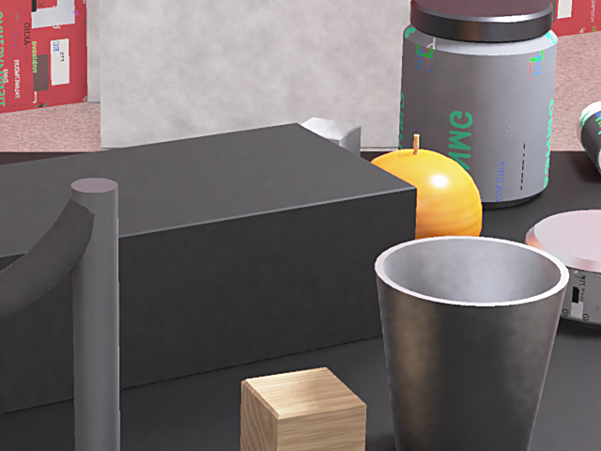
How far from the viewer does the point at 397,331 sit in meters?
0.824

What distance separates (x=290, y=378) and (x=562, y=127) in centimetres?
349.5

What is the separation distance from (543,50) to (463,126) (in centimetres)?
6.1

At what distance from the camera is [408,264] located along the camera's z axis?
86.4 centimetres

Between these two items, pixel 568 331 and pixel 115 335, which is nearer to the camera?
pixel 115 335

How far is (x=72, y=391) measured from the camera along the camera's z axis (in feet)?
2.960

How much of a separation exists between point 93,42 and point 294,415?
356.5 cm

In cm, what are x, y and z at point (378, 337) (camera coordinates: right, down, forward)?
(3.8, 5.4, 97.9)

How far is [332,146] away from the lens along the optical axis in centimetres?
101.9

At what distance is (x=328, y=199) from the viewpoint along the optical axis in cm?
94.2

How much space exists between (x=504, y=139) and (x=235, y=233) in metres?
0.269

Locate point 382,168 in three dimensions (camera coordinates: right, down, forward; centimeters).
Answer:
(4.1, -2.9, 102.9)

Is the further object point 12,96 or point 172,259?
point 12,96

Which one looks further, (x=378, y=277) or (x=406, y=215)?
(x=406, y=215)

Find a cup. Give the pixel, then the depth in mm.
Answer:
(468, 348), 809 mm

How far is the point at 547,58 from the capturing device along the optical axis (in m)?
1.142

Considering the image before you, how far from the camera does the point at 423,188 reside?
3.334 ft

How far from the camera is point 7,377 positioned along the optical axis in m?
0.883
